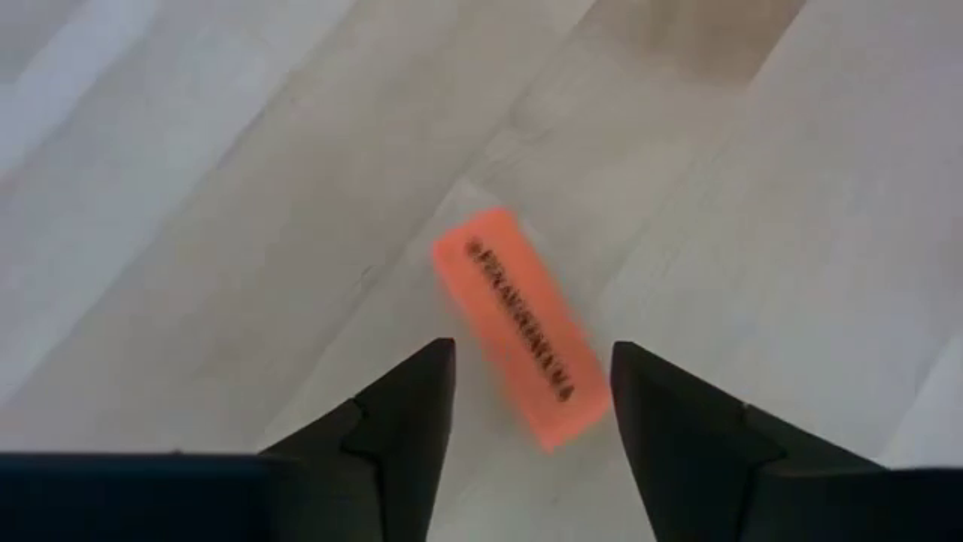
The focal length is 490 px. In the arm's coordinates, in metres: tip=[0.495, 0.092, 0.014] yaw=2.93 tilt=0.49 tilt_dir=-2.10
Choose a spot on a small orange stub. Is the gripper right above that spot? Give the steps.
Small orange stub: pixel (518, 325)
Spot straight below the gripper: (526, 360)
Error right in the image ≈ -0.003 m
Error up in the image ≈ 0.009 m
Image right, in the arm's axes = (cos(yaw), sin(yaw)) = (cos(2.93), sin(2.93)) = (-0.978, 0.210)
Image up, in the arm's axes = (-sin(yaw), cos(yaw)) = (-0.210, -0.978)
Move = error right * image right + error up * image up = -0.003 * (-0.978, 0.210) + 0.009 * (-0.210, -0.978) = (0.001, -0.009) m
Goal = tip + move = (0.495, 0.092) + (0.001, -0.009) = (0.496, 0.083) m
Distance to move = sqrt(0.001^2 + (-0.009)^2) = 0.009 m
Lined up (within 0.02 m)? 0.009 < 0.02, so yes
